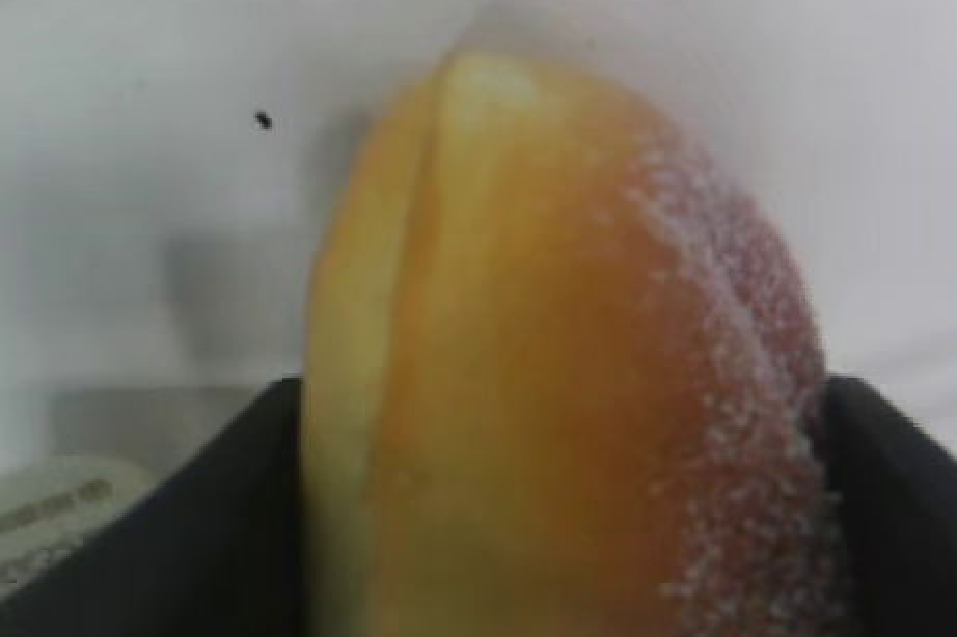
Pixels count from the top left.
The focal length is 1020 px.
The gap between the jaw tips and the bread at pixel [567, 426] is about 3.9 cm.
